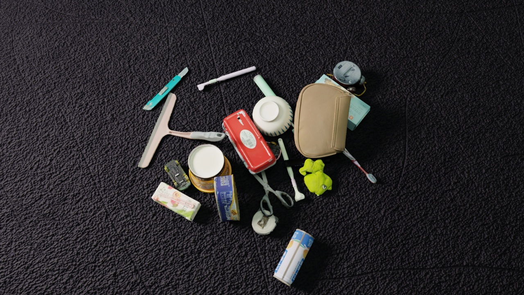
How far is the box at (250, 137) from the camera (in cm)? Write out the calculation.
Edges: (230, 114), (266, 169)
Actual span ≈ 18.3 cm
Apparent span = sqrt((266 - 230)^2 + (169 - 114)^2) = 66 px
Focal length ≈ 380 px
Depth = focal length * actual span / apparent span = 380 * 18.3 / 66 = 105.4 cm
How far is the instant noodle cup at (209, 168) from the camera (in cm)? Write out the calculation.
Edges: (209, 143), (209, 193)
Actual span ≈ 13.2 cm
Apparent span = 193 - 143 = 50 px
Depth = focal length * actual span / apparent span = 380 * 13.2 / 50 = 100.3 cm
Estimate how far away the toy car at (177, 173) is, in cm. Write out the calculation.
Edges: (169, 161), (185, 189)
Actual span ≈ 8.9 cm
Apparent span = sqrt((185 - 169)^2 + (189 - 161)^2) = 32 px
Depth = focal length * actual span / apparent span = 380 * 8.9 / 32 = 105.7 cm
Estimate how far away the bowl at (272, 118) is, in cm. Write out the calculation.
Edges: (252, 116), (293, 116)
Actual span ≈ 11.7 cm
Apparent span = 293 - 252 = 41 px
Depth = focal length * actual span / apparent span = 380 * 11.7 / 41 = 108.4 cm
